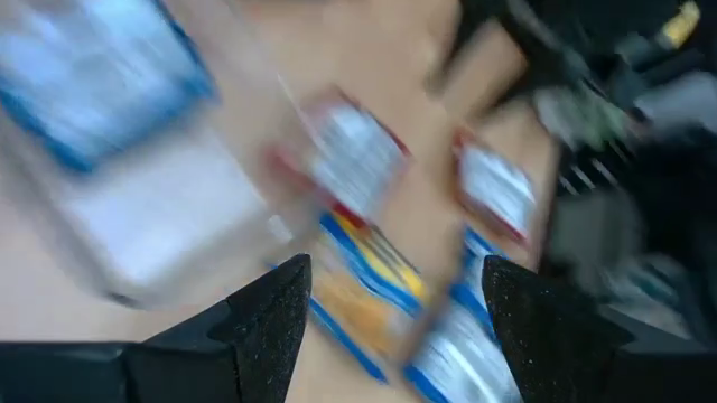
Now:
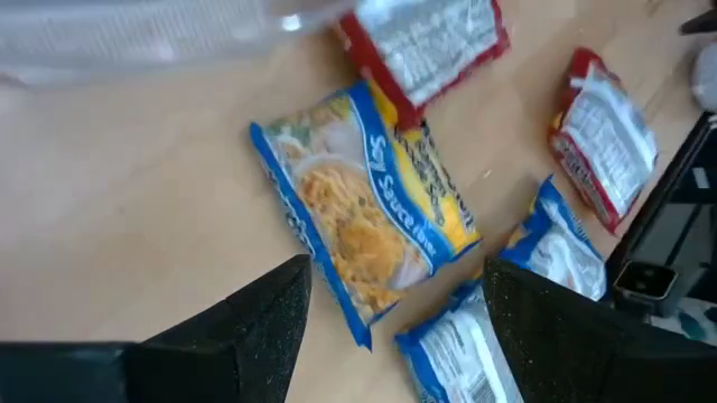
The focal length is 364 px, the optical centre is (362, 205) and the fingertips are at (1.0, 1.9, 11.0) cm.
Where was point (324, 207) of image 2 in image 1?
[329, 299]
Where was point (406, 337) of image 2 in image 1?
[407, 368]
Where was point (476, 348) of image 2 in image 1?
[458, 361]
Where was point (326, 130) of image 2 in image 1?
[317, 253]
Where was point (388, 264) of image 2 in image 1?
[378, 322]
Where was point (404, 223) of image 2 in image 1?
[381, 292]
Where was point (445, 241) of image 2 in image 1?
[411, 296]
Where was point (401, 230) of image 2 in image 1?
[381, 297]
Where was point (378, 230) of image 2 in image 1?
[366, 301]
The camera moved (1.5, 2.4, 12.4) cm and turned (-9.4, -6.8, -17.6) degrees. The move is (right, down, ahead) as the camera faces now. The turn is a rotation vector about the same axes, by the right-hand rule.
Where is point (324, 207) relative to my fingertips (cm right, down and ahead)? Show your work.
In image 1: (329, 299)
Lens distortion: small
Corrected for the turn = (329, 299) rotated by (9.4, 6.8, 17.6) degrees = (355, 230)
Parallax in x = 355 - 324 = 31 px
Pixels from centre = 355 - 362 = -7 px
Depth = (focal length * move right - pixels from centre * move ahead) / parallax = (364 * 1.5 - (-7) * 12.4) / 31 = (546 - (-86.8)) / 31 = 632.8 / 31 = 20.4 cm
Right of the camera = (x - centre x) * depth / focal length = (324 - 362) * 20.4 / 364 = -2.1 cm
Down from the camera = (y - centre y) * depth / focal length = (207 - 205) * 20.4 / 364 = 0.1 cm
Offset = (right, down, depth) - fingertips = (-2.1, 0.1, 20.4) - (1.0, 1.9, 11.0) = (-3.1, -1.8, 9.4) cm
Would the fingertips close on that exact spot? no
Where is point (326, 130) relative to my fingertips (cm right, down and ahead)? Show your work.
In image 1: (317, 253)
Lens distortion: small
Corrected for the turn = (317, 253) rotated by (9.4, 6.8, 17.6) degrees = (357, 185)
Parallax in y = 185 - 130 = 55 px
Pixels from centre = 185 - 205 = -20 px
Depth = (focal length * move down - pixels from centre * move ahead) / parallax = (364 * 2.4 - (-20) * 12.4) / 55 = (873.6 - (-248)) / 55 = 1121.6 / 55 = 20.4 cm
Right of the camera = (x - centre x) * depth / focal length = (326 - 362) * 20.4 / 364 = -2.0 cm
Down from the camera = (y - centre y) * depth / focal length = (130 - 205) * 20.4 / 364 = -4.2 cm
Offset = (right, down, depth) - fingertips = (-2.0, -4.2, 20.4) - (1.0, 1.9, 11.0) = (-3.0, -6.1, 9.4) cm
Would the fingertips close on that exact spot? no
